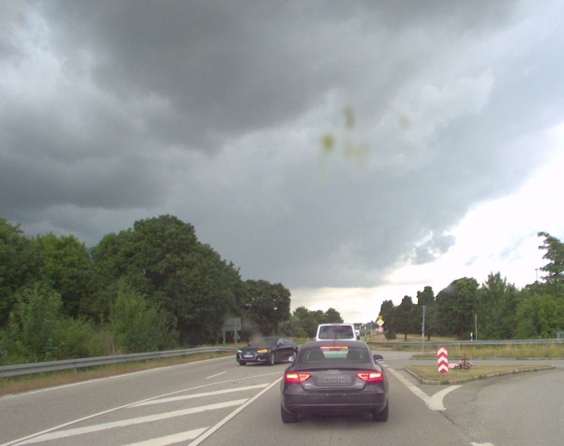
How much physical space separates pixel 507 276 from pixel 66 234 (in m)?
48.3

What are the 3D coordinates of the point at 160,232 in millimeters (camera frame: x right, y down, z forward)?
(-10021, 1079, 43314)

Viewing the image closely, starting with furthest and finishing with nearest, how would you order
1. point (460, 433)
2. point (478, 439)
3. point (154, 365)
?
point (154, 365), point (460, 433), point (478, 439)

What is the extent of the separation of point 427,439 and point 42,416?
7553 millimetres

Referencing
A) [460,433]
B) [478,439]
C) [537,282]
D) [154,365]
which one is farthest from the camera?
[537,282]

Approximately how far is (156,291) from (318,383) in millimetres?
36739

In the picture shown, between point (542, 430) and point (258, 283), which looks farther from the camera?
point (258, 283)

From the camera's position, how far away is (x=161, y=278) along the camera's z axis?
1835 inches

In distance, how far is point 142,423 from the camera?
8.22 meters

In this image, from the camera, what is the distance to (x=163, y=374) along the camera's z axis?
62.6 feet

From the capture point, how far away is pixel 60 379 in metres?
15.9

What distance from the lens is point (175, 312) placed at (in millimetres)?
42880

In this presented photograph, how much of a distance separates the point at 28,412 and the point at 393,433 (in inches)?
304

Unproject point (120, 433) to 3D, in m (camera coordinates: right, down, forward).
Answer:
(-2.56, 3.27, 7.48)

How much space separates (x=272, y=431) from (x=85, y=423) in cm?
354

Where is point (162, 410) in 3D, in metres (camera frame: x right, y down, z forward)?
(-2.40, 3.73, 9.58)

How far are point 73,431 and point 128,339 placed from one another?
20.0 m

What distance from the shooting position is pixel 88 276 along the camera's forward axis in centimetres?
4241

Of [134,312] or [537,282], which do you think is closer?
[134,312]

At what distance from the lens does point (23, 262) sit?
3664 cm

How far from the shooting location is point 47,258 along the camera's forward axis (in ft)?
147

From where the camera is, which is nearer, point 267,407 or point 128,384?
point 267,407

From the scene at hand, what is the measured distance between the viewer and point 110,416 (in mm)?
9062
